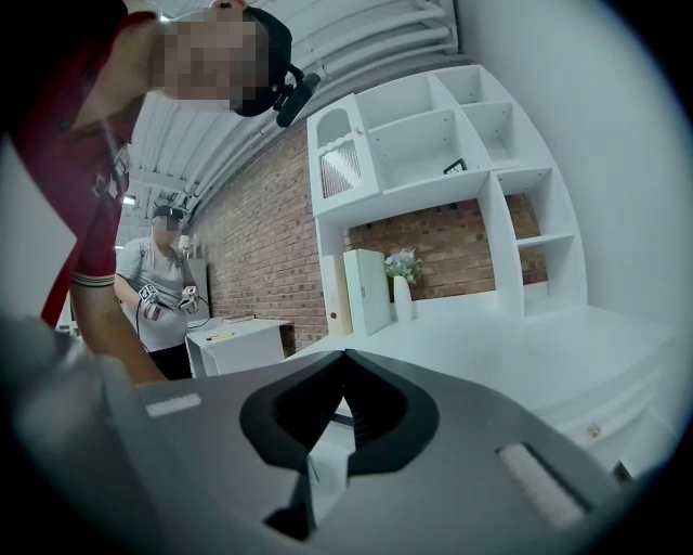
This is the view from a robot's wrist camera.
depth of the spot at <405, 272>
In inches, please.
~27.4 in
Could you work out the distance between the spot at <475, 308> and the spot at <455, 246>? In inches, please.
~12.0 in
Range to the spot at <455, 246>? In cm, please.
~71.1 cm
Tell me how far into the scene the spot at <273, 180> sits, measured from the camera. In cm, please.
~130.6 cm
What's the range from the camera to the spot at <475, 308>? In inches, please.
~23.4 in
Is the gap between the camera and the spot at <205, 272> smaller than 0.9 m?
nope
